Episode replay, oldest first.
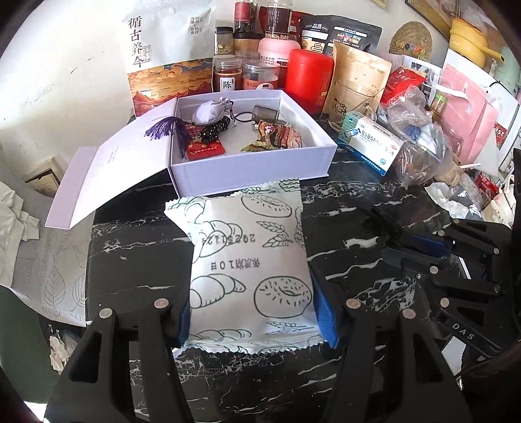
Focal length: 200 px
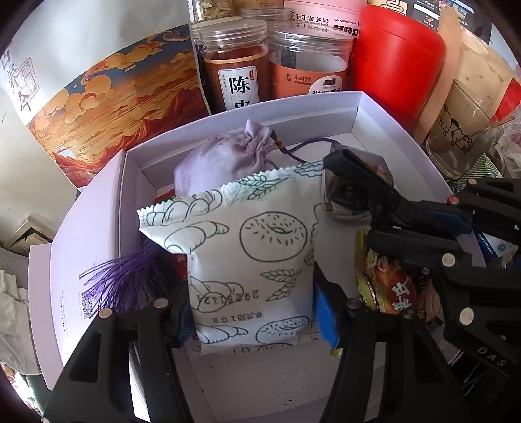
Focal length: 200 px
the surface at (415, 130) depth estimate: 18.6 cm
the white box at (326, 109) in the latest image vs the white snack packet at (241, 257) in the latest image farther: the white box
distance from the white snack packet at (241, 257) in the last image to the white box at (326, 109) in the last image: 15.7 cm
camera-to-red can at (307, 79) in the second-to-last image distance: 35.3 cm
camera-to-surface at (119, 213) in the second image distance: 10.5 cm
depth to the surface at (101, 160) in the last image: 13.1 cm
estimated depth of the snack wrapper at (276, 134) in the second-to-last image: 27.7 cm
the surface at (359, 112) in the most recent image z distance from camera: 16.9 cm
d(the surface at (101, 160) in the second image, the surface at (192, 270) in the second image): 14.0 cm
